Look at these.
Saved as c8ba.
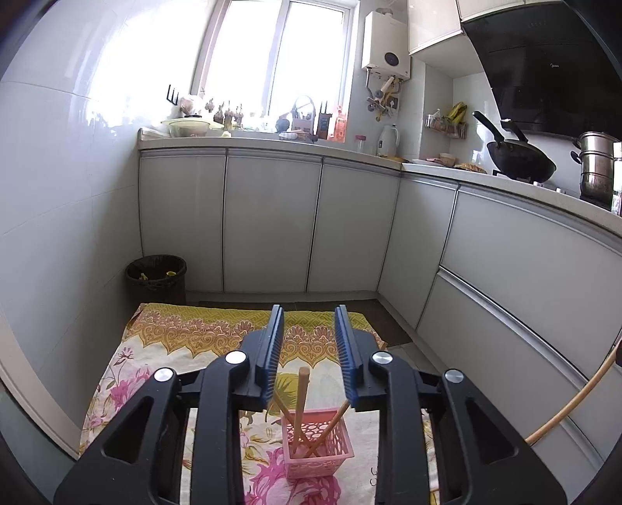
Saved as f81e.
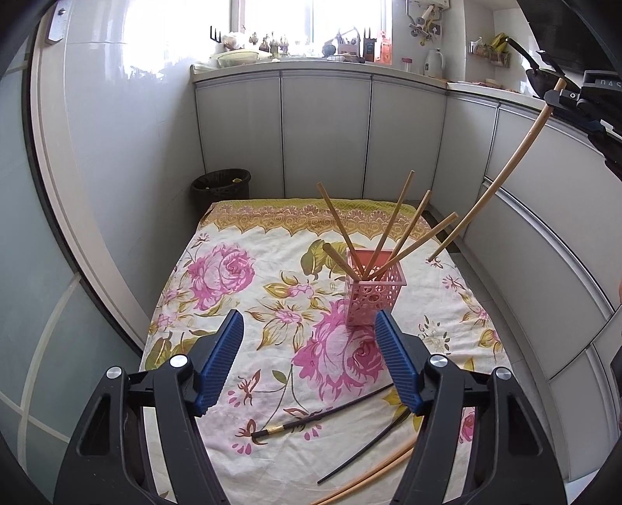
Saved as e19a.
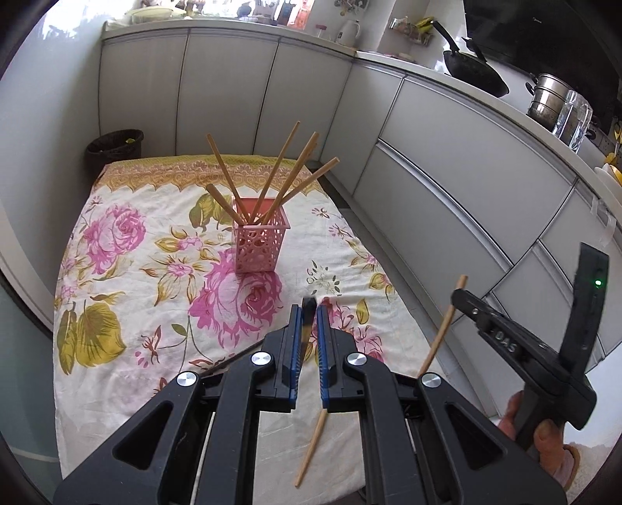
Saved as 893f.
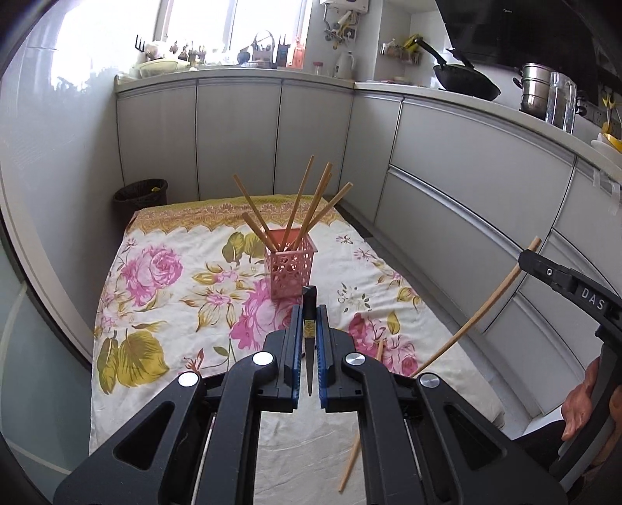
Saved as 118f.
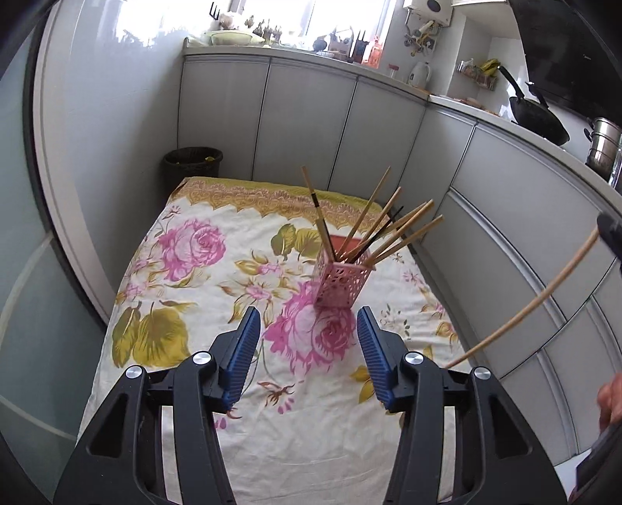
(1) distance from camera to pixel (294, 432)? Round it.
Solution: Approximately 0.23 m.
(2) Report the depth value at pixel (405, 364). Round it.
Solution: About 0.07 m.
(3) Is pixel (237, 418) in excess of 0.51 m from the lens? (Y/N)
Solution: N.
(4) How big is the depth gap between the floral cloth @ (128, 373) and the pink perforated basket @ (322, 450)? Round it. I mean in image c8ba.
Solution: Something like 0.07 m.
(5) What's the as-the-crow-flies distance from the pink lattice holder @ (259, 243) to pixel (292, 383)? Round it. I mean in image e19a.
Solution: 0.29 m
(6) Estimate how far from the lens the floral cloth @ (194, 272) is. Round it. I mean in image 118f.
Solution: I'd estimate 0.38 m.
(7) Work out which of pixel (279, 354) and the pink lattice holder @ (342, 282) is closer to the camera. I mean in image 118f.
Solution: That's pixel (279, 354).
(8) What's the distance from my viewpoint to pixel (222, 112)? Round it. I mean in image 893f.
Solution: Close to 0.91 m.
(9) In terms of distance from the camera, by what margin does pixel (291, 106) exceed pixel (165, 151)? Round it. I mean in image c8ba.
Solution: Estimated 0.59 m.
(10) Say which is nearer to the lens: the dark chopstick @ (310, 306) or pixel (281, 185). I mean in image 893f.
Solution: It looks like the dark chopstick @ (310, 306) is nearer.
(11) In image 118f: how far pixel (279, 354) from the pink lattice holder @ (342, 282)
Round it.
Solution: The distance is about 0.14 m.
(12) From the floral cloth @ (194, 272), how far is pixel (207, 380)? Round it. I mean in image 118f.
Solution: Best guess: 0.36 m.
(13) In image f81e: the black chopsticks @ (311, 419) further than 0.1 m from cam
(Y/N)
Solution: Y.
